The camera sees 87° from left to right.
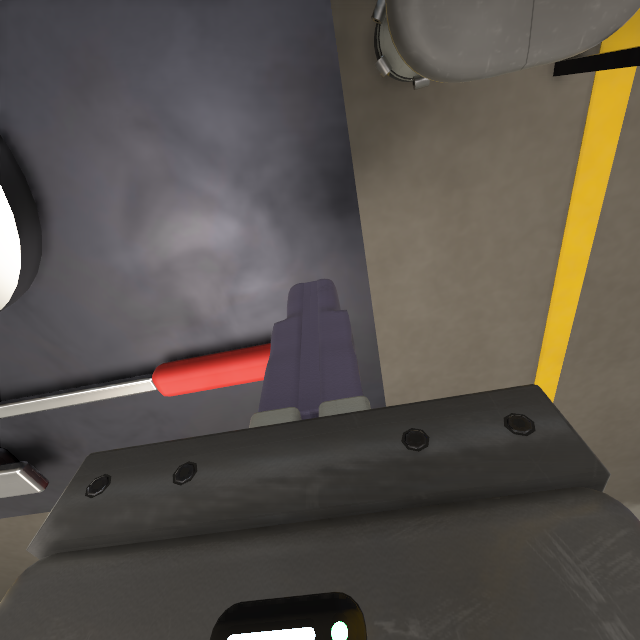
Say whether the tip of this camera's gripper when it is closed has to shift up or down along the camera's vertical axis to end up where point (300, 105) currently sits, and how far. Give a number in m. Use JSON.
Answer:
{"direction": "up", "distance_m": 0.104}

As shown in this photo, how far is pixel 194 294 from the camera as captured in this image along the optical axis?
229mm

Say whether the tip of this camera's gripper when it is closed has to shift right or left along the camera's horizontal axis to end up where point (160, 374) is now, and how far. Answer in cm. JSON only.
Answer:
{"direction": "left", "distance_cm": 11.6}

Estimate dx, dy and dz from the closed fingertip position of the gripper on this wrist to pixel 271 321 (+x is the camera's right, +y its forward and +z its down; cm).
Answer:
(-3.4, 8.8, 0.7)

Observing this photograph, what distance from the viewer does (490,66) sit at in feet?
2.101

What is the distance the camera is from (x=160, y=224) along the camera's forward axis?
203mm

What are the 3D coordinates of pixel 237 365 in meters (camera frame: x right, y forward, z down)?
(-0.059, 0.239, 0.033)

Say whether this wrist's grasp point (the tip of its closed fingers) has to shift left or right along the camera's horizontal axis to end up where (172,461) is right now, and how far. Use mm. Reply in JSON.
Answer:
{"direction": "left", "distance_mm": 28}

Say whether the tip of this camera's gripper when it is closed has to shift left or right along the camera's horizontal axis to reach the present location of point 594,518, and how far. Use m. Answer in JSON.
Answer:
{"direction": "right", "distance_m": 0.037}

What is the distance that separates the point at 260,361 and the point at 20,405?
7.87 inches

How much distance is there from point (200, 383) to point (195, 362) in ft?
0.053

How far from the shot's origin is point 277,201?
0.644 feet

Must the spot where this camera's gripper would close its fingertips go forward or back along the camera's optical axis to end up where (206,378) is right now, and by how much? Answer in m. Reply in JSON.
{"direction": "forward", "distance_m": 0.090}

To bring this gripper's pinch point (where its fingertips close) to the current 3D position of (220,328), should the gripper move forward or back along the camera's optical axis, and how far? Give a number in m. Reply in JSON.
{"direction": "forward", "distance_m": 0.091}

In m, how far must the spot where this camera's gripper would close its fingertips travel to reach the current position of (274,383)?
0.066

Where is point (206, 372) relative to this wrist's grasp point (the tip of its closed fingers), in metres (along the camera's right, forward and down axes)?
(-0.081, 0.088, 0.044)

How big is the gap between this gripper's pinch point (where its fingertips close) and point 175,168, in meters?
0.116

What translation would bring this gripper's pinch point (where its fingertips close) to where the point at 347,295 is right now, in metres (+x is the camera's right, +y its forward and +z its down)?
(0.020, 0.078, -0.011)

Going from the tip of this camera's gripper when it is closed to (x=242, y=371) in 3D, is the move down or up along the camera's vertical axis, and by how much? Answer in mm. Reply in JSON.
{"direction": "down", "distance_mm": 43}
